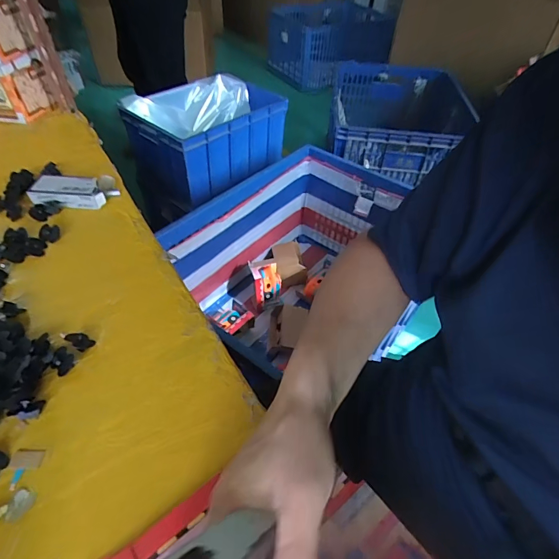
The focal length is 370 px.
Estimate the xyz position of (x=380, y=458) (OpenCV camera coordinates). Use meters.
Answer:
(0.121, 0.215, 0.449)

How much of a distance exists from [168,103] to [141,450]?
53.75 inches

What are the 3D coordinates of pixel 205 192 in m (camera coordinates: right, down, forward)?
(-0.268, -0.314, 1.355)

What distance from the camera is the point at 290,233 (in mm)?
1555

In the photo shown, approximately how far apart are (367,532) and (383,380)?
16.7cm

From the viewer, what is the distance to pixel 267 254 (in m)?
1.471

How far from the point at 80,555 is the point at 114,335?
8.64 inches

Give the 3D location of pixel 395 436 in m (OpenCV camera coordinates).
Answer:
(0.127, 0.173, 0.411)

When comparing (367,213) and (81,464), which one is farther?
(367,213)

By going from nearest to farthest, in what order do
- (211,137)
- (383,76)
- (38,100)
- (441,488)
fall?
1. (441,488)
2. (38,100)
3. (211,137)
4. (383,76)

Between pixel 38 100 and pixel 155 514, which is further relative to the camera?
pixel 38 100

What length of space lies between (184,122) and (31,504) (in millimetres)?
1433

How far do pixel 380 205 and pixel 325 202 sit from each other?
237 millimetres

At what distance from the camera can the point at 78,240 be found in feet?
1.876

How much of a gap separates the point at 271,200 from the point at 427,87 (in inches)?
52.07

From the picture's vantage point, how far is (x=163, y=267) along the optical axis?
1.760ft

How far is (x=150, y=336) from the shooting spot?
0.456 metres

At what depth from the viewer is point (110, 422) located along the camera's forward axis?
383 mm

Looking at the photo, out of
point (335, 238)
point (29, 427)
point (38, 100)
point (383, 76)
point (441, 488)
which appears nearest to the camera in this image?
point (441, 488)

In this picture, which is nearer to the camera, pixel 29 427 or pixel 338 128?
pixel 29 427

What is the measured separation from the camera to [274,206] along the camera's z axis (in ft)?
4.430

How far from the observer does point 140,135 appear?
1.265 metres

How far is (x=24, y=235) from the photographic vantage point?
22.33 inches
